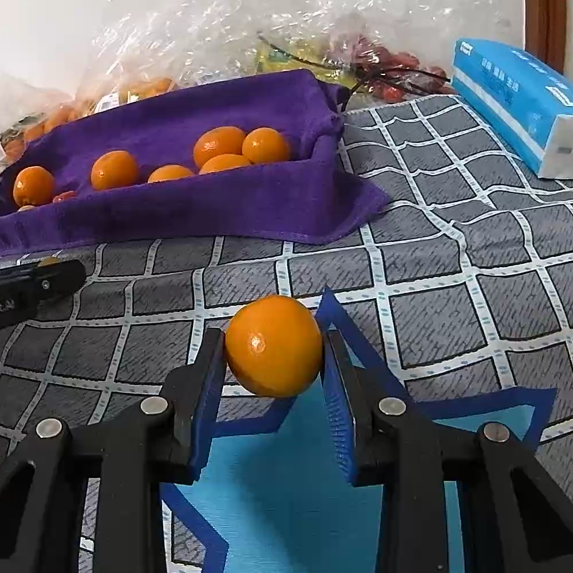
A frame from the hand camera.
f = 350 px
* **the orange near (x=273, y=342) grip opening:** 3.1cm.
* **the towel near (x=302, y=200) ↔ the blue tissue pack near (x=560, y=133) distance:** 18.3cm.
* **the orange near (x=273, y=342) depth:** 10.4cm.
